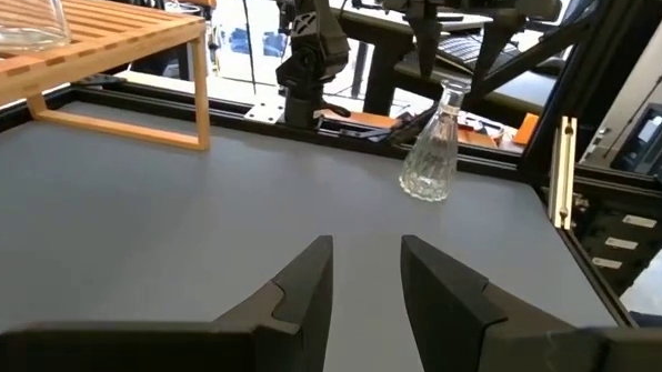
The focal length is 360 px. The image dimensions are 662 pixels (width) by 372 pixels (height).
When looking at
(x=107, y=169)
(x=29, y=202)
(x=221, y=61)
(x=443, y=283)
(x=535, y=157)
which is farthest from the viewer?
(x=221, y=61)

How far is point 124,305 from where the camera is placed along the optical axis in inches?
10.67

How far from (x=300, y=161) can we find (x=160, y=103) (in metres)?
0.25

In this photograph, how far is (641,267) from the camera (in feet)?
1.88

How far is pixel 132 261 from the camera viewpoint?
309 mm

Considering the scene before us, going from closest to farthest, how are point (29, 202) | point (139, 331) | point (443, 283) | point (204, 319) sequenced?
1. point (139, 331)
2. point (443, 283)
3. point (204, 319)
4. point (29, 202)

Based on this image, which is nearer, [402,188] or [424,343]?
[424,343]

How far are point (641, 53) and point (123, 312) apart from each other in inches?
79.88

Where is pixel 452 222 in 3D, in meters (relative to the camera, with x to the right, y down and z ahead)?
(0.145, 0.044, 0.429)

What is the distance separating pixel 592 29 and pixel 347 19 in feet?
1.74

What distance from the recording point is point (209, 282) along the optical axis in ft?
0.99

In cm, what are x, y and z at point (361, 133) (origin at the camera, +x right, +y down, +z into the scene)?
(4.7, -8.0, 55.0)

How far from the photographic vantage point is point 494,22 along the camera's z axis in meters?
0.37

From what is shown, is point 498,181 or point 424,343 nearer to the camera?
point 424,343

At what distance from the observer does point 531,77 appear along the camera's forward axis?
85.2 cm

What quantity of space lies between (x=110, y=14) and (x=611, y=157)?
3.92 m

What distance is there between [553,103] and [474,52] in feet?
1.59

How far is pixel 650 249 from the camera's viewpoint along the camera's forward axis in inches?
21.84

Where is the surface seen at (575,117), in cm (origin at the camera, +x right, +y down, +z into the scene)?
(33.3, -9.4, 48.4)

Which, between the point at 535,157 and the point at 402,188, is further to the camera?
the point at 535,157

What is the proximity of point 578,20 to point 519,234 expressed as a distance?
0.881ft

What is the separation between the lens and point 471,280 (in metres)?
0.07

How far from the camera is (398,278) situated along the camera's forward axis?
13.33 inches
